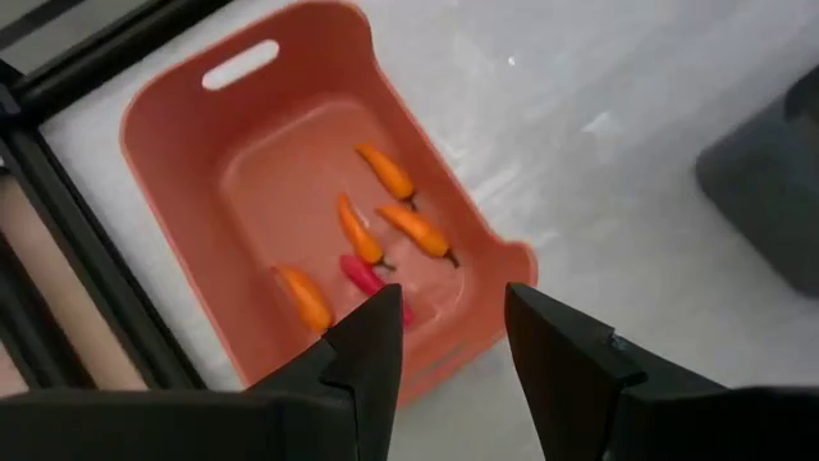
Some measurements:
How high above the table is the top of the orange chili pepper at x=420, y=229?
around 16 mm
